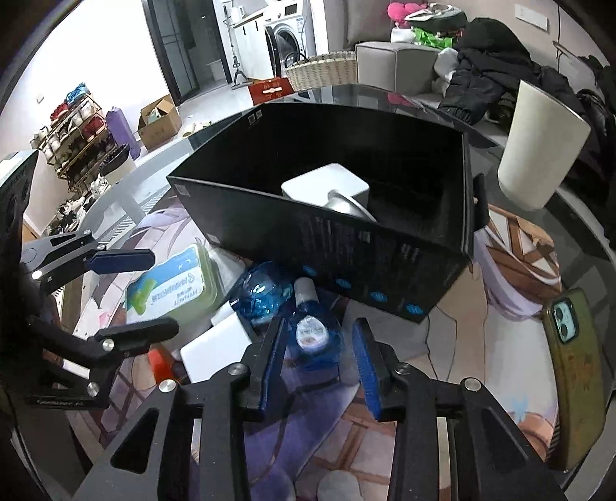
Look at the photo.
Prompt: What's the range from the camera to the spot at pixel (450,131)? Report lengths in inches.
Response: I'd estimate 4.9 in.

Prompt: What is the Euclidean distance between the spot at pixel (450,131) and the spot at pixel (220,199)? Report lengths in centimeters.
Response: Best guess: 15.4 cm.

